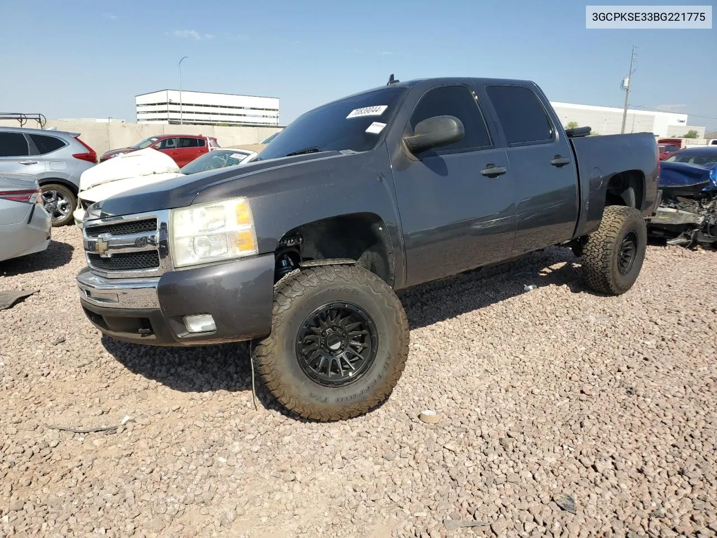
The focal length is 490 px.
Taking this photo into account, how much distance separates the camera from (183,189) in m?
2.57

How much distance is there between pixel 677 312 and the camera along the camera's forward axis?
443 cm

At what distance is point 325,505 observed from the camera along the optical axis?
2305mm

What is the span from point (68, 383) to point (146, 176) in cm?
417

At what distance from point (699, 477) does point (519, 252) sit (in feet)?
6.62

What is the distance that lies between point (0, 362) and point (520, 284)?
4.77 metres

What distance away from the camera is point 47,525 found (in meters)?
2.17

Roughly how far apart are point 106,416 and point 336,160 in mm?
2128

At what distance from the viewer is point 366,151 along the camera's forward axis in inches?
121

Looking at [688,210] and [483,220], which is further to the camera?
[688,210]

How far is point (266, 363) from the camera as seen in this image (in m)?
2.65

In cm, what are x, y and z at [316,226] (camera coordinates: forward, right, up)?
(303, -26, 27)

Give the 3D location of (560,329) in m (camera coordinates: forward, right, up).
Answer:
(4.18, 1.73, -0.52)

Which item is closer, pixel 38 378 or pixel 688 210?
pixel 38 378

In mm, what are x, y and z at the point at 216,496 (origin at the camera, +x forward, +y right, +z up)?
(2365, -688, -1100)

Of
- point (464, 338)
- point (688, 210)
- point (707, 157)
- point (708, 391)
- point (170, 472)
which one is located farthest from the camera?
point (707, 157)

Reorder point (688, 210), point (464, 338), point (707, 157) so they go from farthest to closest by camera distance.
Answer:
1. point (707, 157)
2. point (688, 210)
3. point (464, 338)

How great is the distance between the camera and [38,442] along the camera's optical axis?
9.00 ft

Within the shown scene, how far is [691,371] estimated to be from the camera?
11.0 feet

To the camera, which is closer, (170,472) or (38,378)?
(170,472)

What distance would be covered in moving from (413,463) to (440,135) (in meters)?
1.91

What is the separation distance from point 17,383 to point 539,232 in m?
4.02

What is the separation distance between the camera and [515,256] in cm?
397
